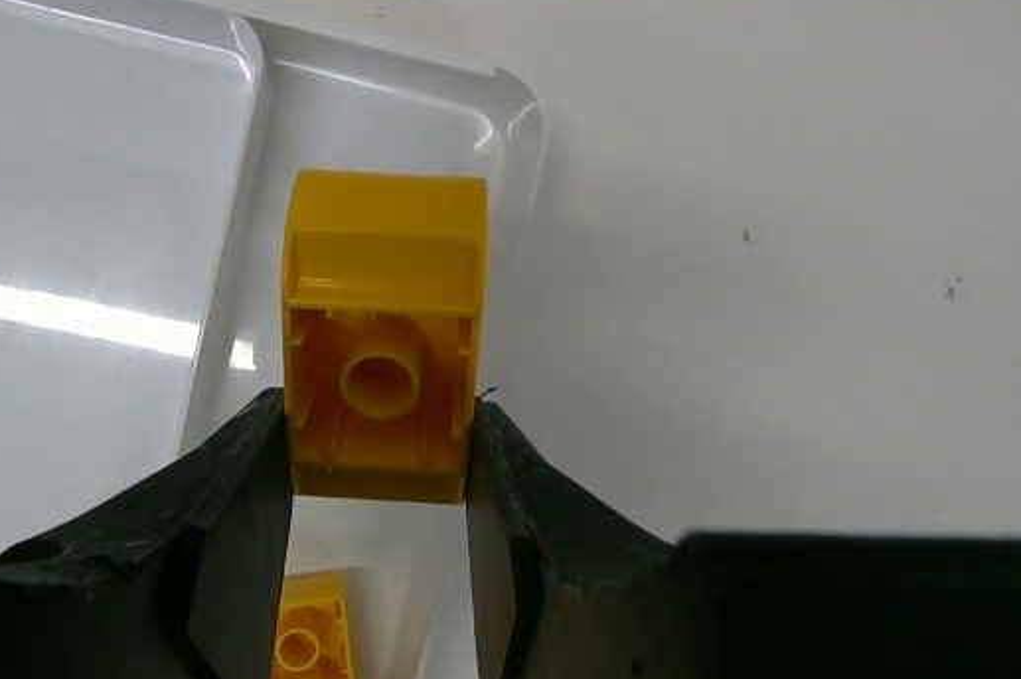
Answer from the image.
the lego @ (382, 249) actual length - 59 mm
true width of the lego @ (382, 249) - 32 mm
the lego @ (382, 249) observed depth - 121 mm
